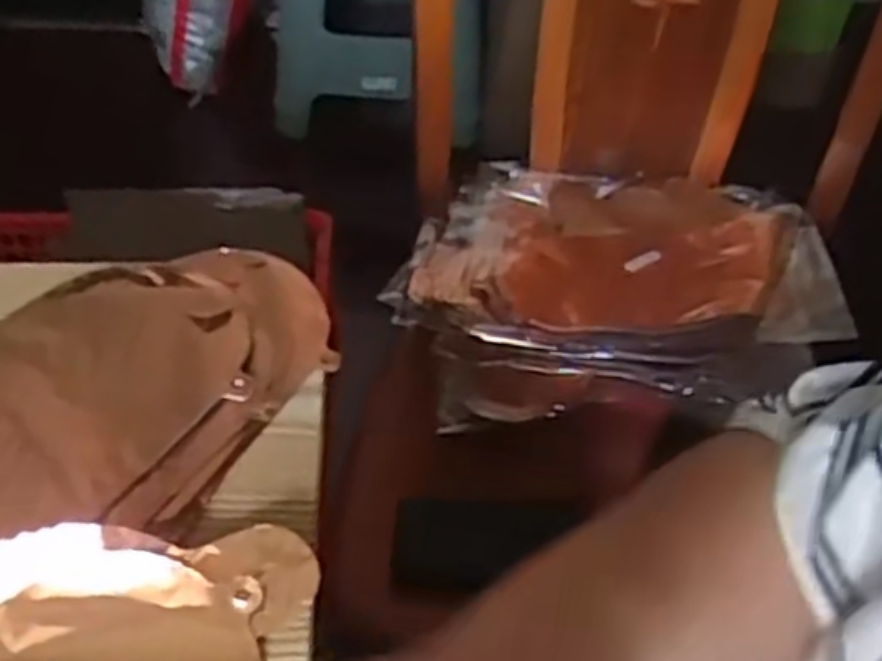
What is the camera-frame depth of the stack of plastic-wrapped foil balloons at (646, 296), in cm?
88.7
